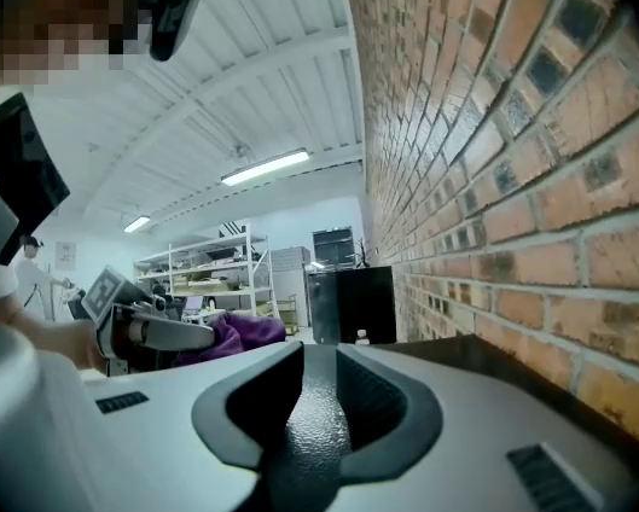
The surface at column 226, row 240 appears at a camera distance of 263 cm.
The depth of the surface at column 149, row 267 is 337 cm.
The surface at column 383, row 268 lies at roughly 101 cm from the camera.
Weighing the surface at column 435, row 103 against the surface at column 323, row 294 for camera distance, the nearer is the surface at column 435, row 103.
